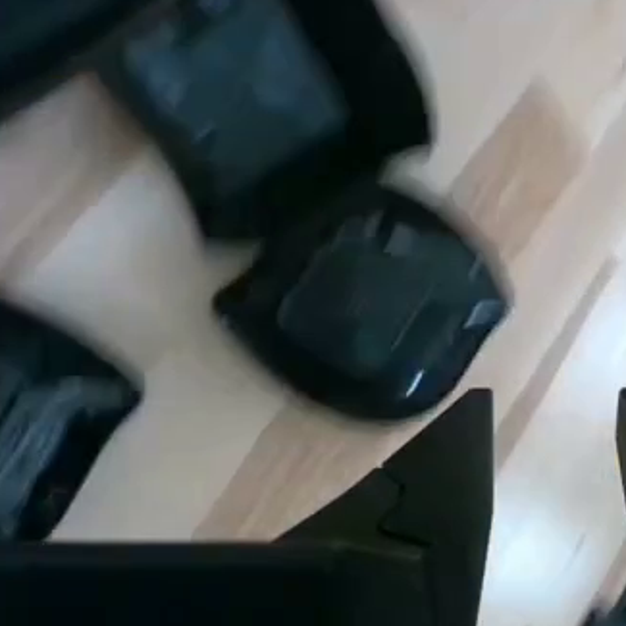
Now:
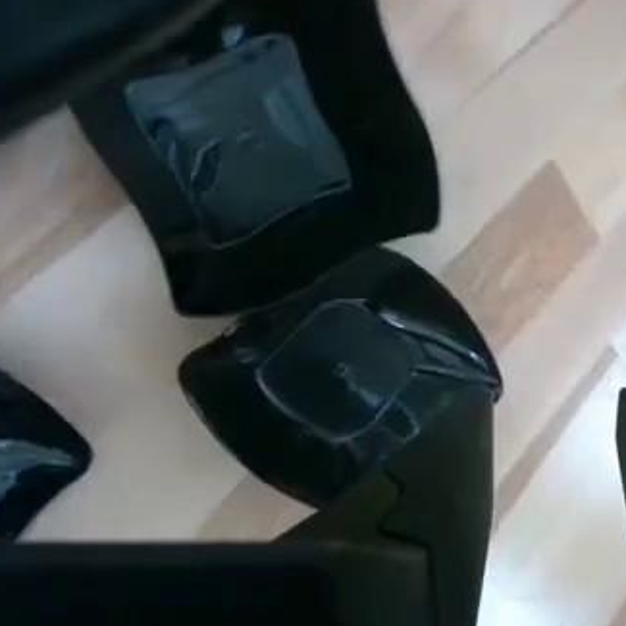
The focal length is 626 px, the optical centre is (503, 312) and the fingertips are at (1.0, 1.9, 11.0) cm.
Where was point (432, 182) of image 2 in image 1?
[420, 110]
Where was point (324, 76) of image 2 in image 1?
[310, 10]
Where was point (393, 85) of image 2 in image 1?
[374, 20]
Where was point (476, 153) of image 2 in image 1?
[466, 72]
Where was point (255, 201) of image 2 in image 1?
[262, 143]
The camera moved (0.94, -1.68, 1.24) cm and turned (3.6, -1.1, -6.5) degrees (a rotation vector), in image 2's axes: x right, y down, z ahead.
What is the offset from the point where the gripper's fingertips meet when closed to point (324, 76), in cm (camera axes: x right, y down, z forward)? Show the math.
Match in image 1: (310, 10)
Lens distortion: small
Without the rotation = (310, 10) rotated by (-3.6, 1.1, 6.5) degrees = (360, 40)
Parallax in x = 360 − 324 = 36 px
Pixels from centre = 360 − 503 = -143 px
Depth = (focal length × move right − pixels from centre × move ahead) ÷ parallax = (626 × 0.94 − (-143) × 1.24) ÷ 36 = (588.44 − (-177.32)) ÷ 36 = 765.76 ÷ 36 = 21.3 cm
Right of the camera = (x − centre x) × depth ÷ focal length = (324 − 503) × 21.3 ÷ 626 = -6.1 cm
Down from the camera = (y − centre y) × depth ÷ focal length = (76 − 312) × 21.3 ÷ 626 = -8.0 cm
Offset = (right, down, depth) − fingertips = (-6.1, -8.0, 21.3) − (1.0, 1.9, 11.0) = (-7.1, -9.9, 10.3) cm
Between the fingers? no
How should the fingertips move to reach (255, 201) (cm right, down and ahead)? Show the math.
Match in image 1: (262, 143)
Lens distortion: small
Without the rotation = (262, 143) rotated by (-3.6, 1.1, 6.5) degrees = (297, 161)
Parallax in x = 297 − 255 = 42 px
Pixels from centre = 297 − 503 = -206 px
Depth = (focal length × move right − pixels from centre × move ahead) ÷ parallax = (626 × 0.94 − (-206) × 1.24) ÷ 42 = (588.44 − (-255.44)) ÷ 42 = 843.88 ÷ 42 = 20.1 cm
Right of the camera = (x − centre x) × depth ÷ focal length = (255 − 503) × 20.1 ÷ 626 = -8.0 cm
Down from the camera = (y − centre y) × depth ÷ focal length = (201 − 312) × 20.1 ÷ 626 = -3.6 cm
Offset = (right, down, depth) − fingertips = (-8.0, -3.6, 20.1) − (1.0, 1.9, 11.0) = (-9.0, -5.5, 9.1) cm
Between the fingers? no
